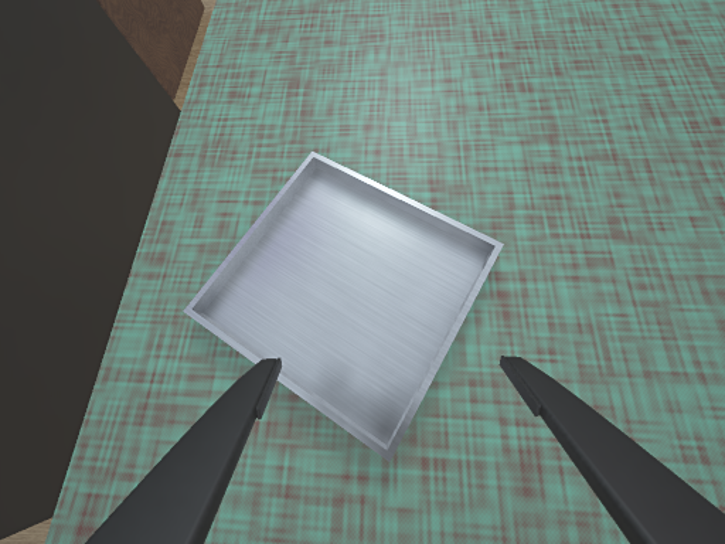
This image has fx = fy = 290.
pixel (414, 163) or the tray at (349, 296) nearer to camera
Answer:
The tray at (349, 296)
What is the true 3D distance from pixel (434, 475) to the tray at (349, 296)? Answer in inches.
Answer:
4.5 inches
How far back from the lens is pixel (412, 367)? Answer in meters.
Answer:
0.181 meters
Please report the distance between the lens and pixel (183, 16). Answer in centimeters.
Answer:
118.4 centimeters
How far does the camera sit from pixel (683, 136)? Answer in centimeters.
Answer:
22.6 centimeters
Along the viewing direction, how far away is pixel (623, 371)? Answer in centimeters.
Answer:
17.5 centimeters
